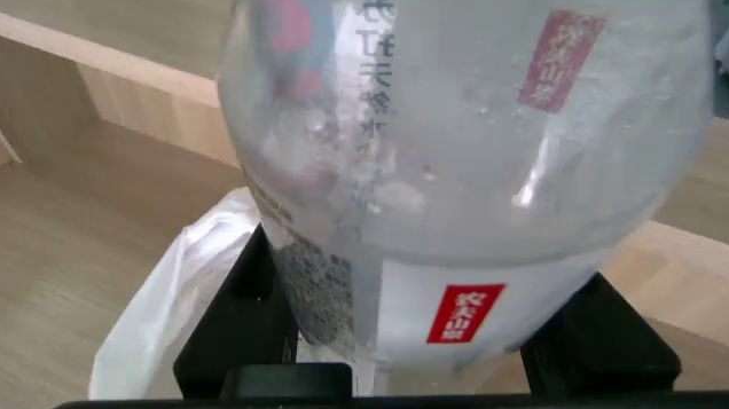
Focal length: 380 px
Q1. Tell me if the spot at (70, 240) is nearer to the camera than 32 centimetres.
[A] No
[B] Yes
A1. [A]

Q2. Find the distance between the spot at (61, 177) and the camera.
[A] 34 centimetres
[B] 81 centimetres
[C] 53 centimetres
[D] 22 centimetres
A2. [C]

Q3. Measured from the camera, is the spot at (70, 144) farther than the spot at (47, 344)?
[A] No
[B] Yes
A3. [B]

